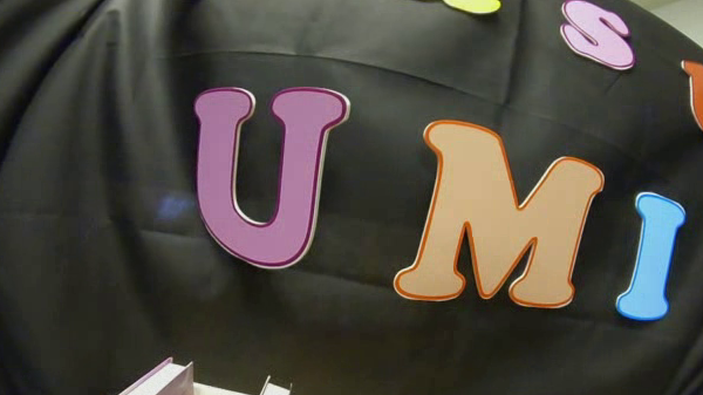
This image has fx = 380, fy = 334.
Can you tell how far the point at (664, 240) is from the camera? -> About 21.4 inches.
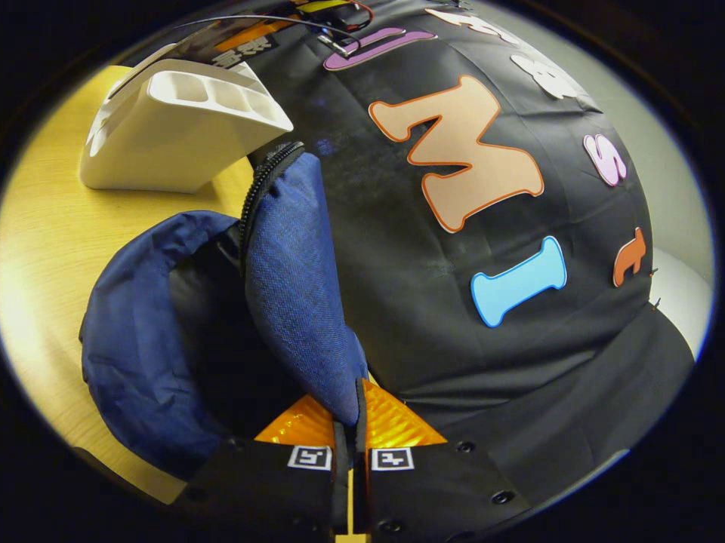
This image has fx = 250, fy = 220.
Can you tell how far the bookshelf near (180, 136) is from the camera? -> About 5.6 inches.
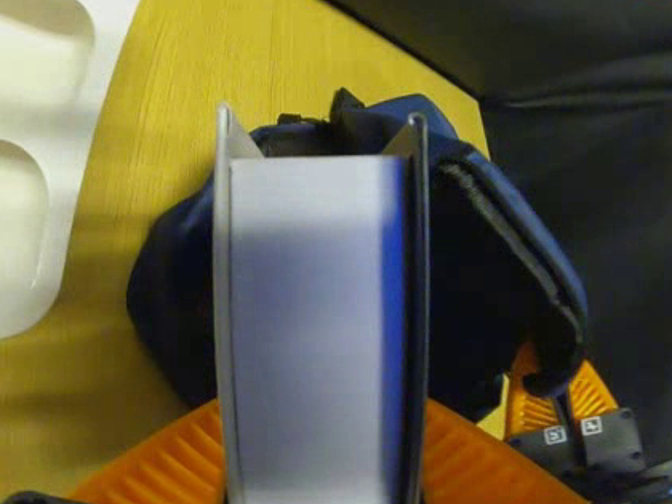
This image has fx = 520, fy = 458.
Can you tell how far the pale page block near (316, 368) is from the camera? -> About 3.8 inches.
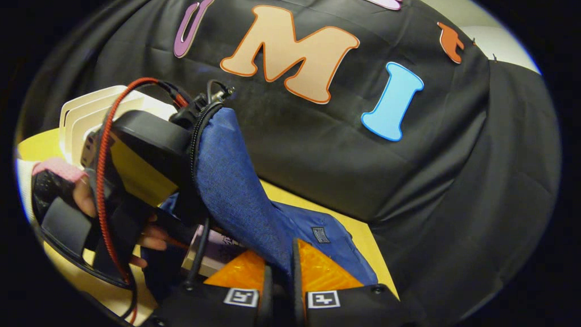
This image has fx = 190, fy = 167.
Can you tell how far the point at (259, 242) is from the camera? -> About 3.6 inches.
